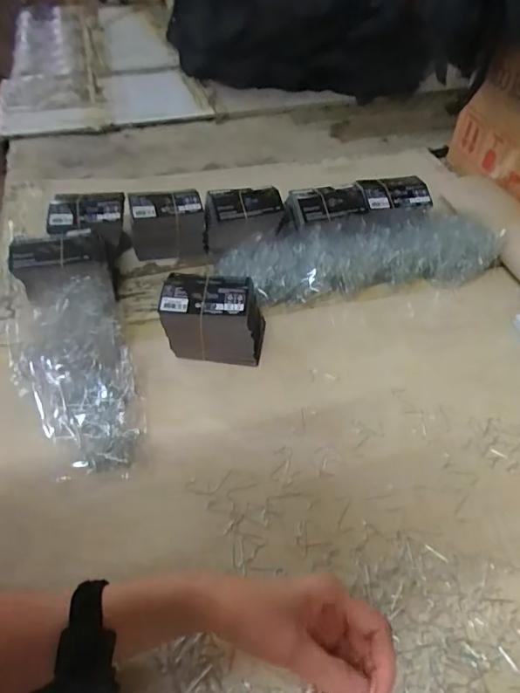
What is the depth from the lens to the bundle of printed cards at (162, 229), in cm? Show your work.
Edge pixels: (130, 225), (204, 225)
Real size parallel to the image plane ≈ 10.8 cm
Size in pixels = 204 − 130 = 74 px
Focal length ≈ 490 px
Depth = focal length × real size / size in pixels = 490 × 10.8 / 74 = 71.5 cm
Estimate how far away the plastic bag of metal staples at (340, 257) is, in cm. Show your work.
Edge pixels: (215, 271), (498, 233)
Real size parallel to the image plane ≈ 40.4 cm
Size in pixels = √((498 − 215)² + (271 − 233)²) = 286 px
Depth = focal length × real size / size in pixels = 490 × 40.4 / 286 = 69.2 cm
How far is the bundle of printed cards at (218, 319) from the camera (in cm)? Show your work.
Edge pixels: (159, 319), (264, 319)
Real size parallel to the image plane ≈ 12.6 cm
Size in pixels = 264 − 159 = 105 px
Depth = focal length × real size / size in pixels = 490 × 12.6 / 105 = 58.8 cm
